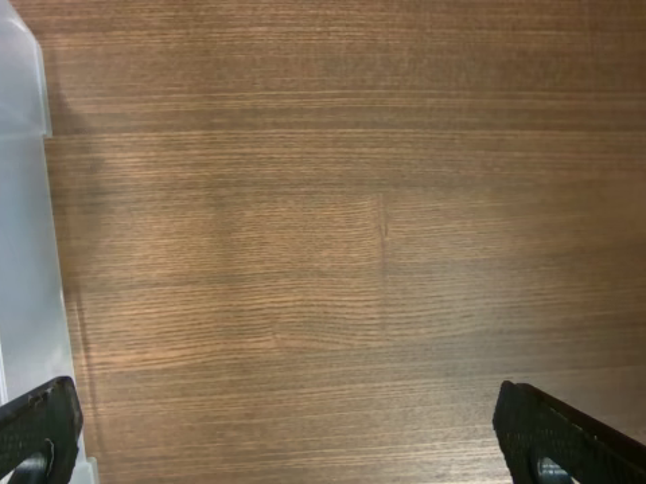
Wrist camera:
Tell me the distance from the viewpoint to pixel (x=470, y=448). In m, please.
0.304 m
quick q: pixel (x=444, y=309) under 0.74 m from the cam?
yes
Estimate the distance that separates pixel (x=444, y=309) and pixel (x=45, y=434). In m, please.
0.262 m
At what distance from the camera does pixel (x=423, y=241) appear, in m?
0.301 m
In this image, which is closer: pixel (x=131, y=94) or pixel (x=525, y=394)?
pixel (x=525, y=394)
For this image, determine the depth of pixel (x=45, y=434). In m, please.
0.078 m
